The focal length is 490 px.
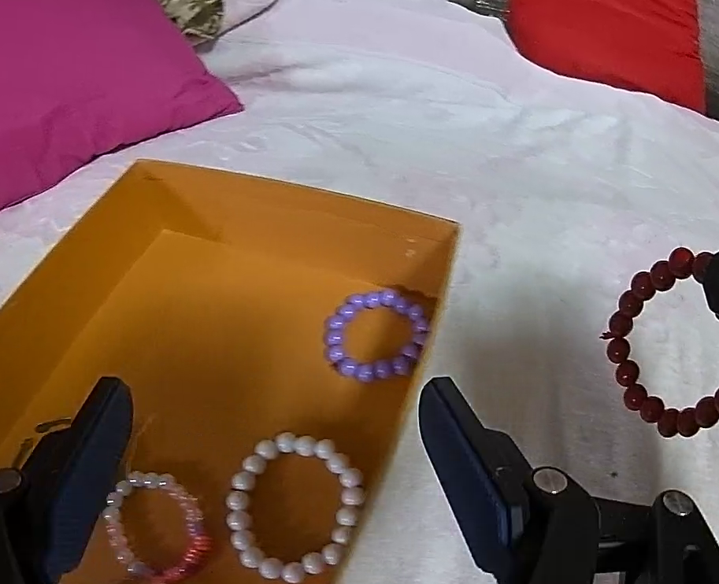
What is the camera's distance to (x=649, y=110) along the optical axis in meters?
0.536

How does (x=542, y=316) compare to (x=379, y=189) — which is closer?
(x=542, y=316)

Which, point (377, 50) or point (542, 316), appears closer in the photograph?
point (542, 316)

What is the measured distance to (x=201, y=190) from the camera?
0.276 metres

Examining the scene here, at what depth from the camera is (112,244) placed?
0.268 metres

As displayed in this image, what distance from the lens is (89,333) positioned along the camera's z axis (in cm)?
25.7

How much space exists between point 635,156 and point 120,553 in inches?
21.77

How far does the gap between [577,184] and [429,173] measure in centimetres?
13.8

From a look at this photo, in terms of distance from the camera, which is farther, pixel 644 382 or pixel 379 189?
pixel 379 189

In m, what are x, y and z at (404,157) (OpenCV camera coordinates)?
(0.042, -0.117, 0.412)

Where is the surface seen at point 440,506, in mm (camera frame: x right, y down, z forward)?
(41, 99, 207)

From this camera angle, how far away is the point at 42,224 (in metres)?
0.340

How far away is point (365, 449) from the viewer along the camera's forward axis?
22.0cm

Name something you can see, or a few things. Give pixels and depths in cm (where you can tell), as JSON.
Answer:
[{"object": "open orange box", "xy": [272, 223], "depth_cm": 27.7}, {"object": "magenta pillow", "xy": [12, 65], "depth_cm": 31.5}, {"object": "pink bracelet", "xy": [158, 527]}, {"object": "purple bead bracelet", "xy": [379, 337]}, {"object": "white pearl bracelet", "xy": [294, 498]}]

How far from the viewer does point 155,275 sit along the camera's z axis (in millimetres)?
289

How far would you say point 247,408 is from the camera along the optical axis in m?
0.230

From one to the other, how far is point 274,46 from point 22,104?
32.9 centimetres

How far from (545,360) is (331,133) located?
0.969ft
